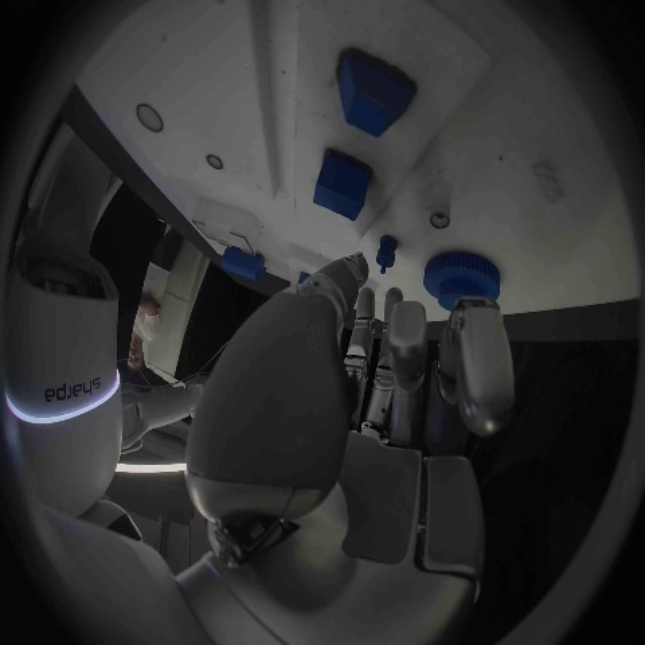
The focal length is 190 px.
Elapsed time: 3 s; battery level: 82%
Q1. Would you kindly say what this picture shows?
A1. It shows a grey robotic hand reaching toward a white surface with several blue objects on it.

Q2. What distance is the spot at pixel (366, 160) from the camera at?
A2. approx. 6.4 cm

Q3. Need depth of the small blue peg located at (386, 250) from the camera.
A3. approx. 12.0 cm

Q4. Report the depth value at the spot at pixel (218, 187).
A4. approx. 11.7 cm

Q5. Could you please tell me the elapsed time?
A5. It is 3 s.

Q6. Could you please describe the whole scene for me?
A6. A grey robotic hand reaches toward a white surface that holds several blue parts, including blocky pieces, a small peg-like piece and a round one with a ridged edge. To the left is a pale robot part with a glowing light band and the word "sharpa" appearing upside down. The surroundings are dark, and the view is rounded off by black at the corners.

